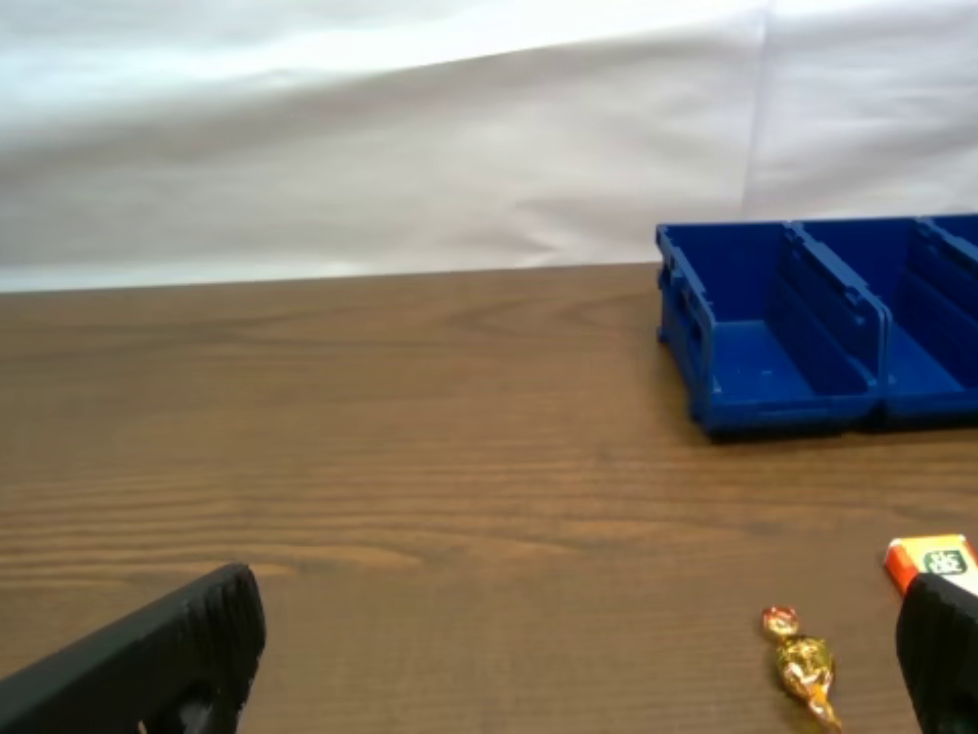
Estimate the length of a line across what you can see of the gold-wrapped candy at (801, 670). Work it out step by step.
Physical size ≈ 2.1 cm
Edge pixels: (781, 677), (831, 661)
Size in the image = sqrt((831 - 781)^2 + (677 - 661)^2) = 52 px
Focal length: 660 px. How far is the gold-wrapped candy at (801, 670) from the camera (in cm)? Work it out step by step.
Distance from the camera = focal length * physical size / size in the image = 660 * 2.1 / 52 = 26.7 cm
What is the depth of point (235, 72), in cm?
52.6
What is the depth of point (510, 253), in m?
0.604
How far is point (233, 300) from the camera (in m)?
0.576
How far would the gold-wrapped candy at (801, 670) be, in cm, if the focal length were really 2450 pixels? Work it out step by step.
Distance from the camera = focal length * physical size / size in the image = 2450 * 2.1 / 52 = 98.9 cm
